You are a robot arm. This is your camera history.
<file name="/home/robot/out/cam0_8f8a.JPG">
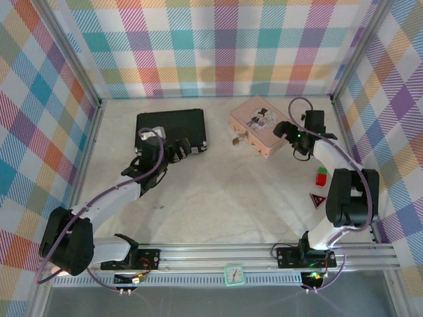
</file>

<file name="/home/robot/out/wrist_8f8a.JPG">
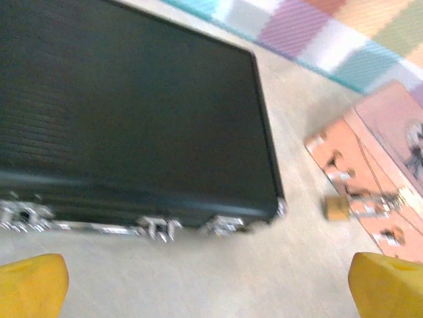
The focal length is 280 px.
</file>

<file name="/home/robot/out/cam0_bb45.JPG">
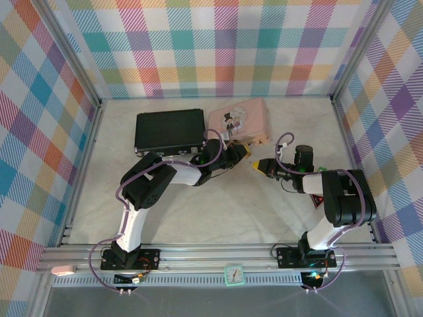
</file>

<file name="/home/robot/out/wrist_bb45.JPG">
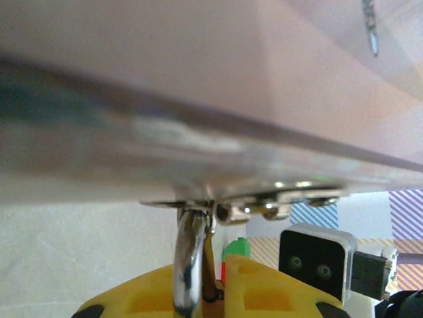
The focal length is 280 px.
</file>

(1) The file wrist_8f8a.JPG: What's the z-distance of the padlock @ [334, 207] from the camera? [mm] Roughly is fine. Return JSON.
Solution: {"value_mm": 353}
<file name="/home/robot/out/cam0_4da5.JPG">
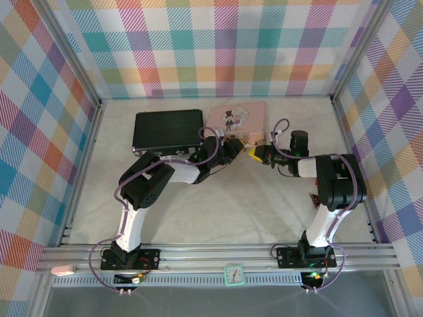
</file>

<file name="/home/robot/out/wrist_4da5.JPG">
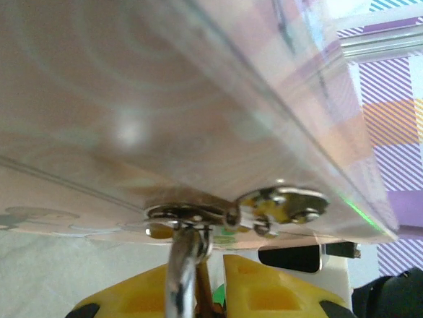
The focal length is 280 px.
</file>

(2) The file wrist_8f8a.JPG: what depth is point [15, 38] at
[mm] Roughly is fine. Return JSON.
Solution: {"value_mm": 196}
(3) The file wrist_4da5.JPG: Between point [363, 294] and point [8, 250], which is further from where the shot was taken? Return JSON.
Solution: {"value": "point [363, 294]"}
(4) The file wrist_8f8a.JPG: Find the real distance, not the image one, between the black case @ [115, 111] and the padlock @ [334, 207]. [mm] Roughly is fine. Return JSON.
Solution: {"value_mm": 283}
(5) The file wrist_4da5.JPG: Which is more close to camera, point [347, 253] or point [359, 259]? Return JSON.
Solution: {"value": "point [347, 253]"}
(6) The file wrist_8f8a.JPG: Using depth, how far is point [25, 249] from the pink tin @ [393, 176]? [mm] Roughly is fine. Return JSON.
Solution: {"value_mm": 366}
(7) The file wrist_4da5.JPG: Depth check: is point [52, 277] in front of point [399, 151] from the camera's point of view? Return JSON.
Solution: {"value": true}
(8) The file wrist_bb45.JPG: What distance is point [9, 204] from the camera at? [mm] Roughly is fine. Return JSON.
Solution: {"value_mm": 119}
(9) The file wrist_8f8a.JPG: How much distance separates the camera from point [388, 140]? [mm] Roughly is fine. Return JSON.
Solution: {"value_mm": 339}
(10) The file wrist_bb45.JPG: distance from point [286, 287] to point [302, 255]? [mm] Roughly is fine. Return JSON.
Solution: {"value_mm": 120}
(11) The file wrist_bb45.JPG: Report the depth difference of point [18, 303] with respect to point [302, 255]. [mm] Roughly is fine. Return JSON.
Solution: {"value_mm": -58}
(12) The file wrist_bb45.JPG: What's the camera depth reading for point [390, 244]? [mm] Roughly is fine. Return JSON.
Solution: {"value_mm": 508}
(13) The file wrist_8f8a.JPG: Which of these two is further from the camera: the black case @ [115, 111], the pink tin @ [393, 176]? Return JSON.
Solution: {"value": "pink tin"}
